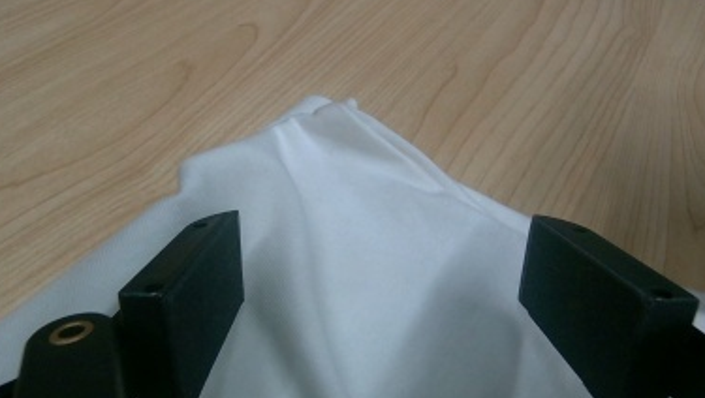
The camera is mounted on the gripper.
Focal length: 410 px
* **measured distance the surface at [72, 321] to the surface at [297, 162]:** 95 mm
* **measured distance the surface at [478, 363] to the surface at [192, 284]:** 76 mm
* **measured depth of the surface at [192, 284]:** 73 mm
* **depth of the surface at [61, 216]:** 131 mm
